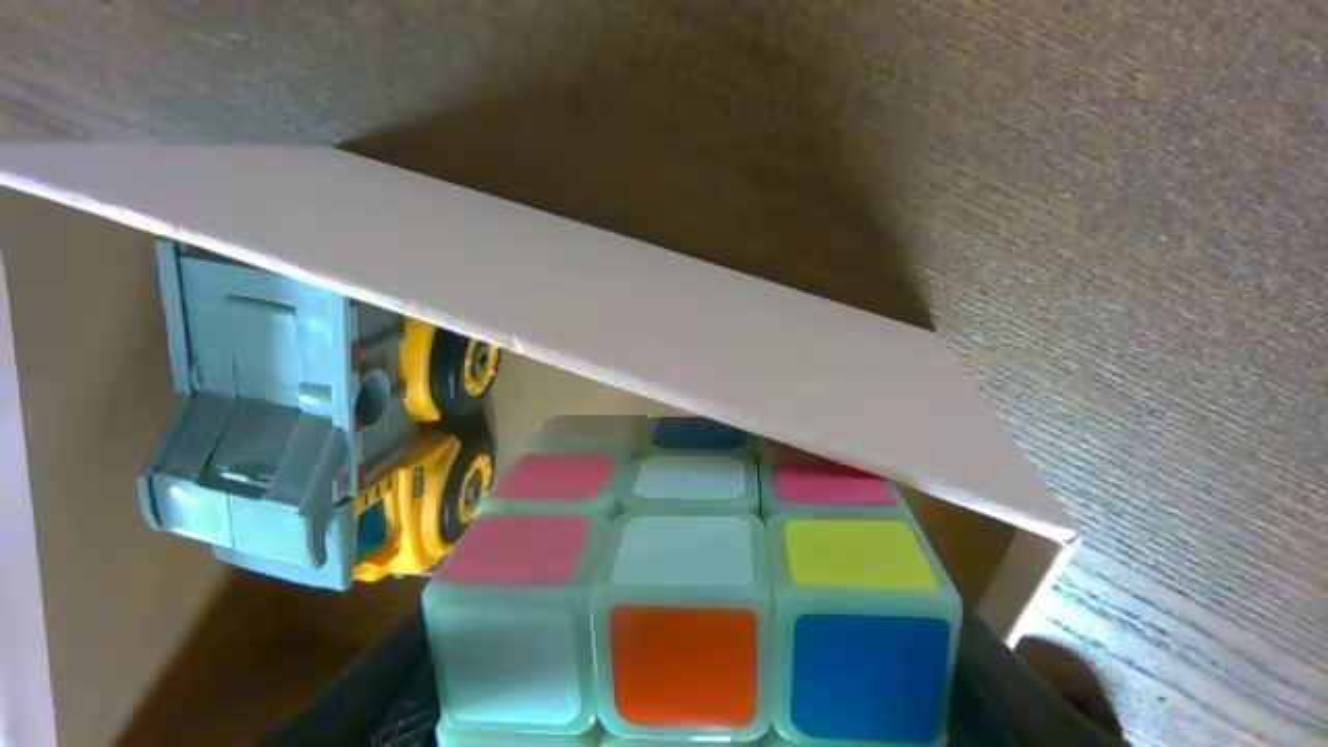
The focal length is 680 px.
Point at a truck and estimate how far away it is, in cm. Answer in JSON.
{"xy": [320, 469], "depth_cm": 14.8}
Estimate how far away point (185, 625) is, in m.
0.21
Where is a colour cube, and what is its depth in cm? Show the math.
Pixel: (505, 635)
Edge pixels: (426, 624), (588, 624)
Apparent span = 588 - 426 = 162 px
True span ≈ 1.9 cm
Depth = focal length · true span / apparent span = 680 · 1.9 / 162 = 8.0 cm
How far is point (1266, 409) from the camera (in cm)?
17.5
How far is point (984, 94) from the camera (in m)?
0.17
